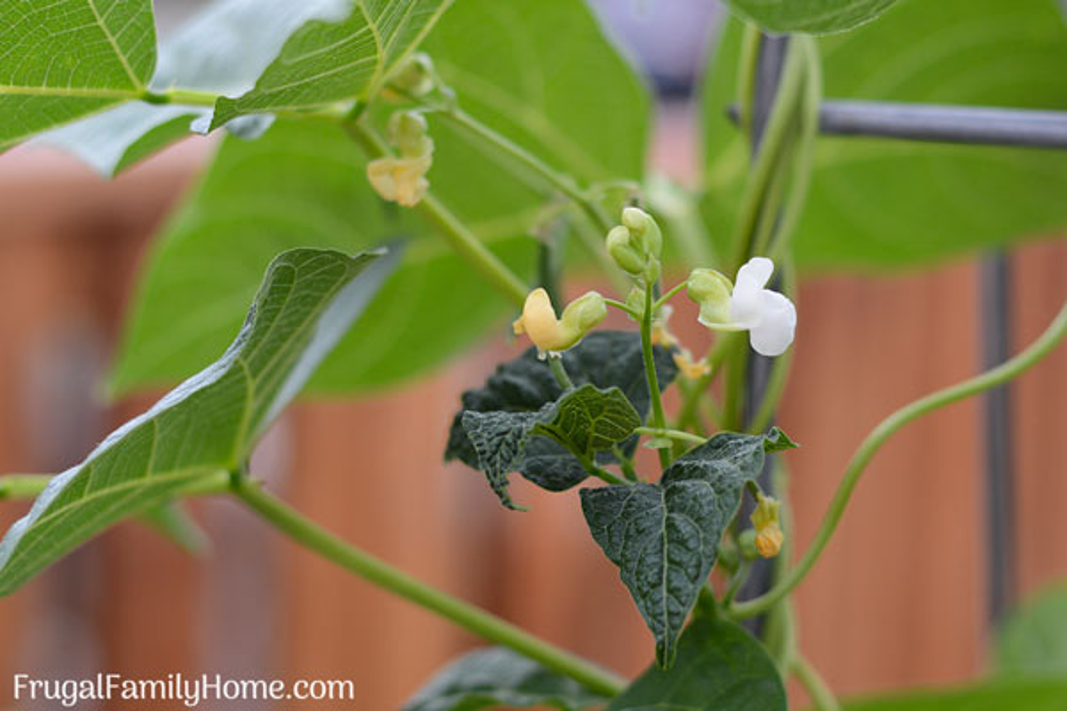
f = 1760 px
> Measure longest side of the flower bud near (559, 327). Give it in inches. Leave out the unit.
0.6
> I need the width of the flower bud near (559, 327). Give it in inches. Leave out the unit.
0.4
> What's the small green leaflet near (676, 527)'s width, in inches? Leave out the unit.
1.1
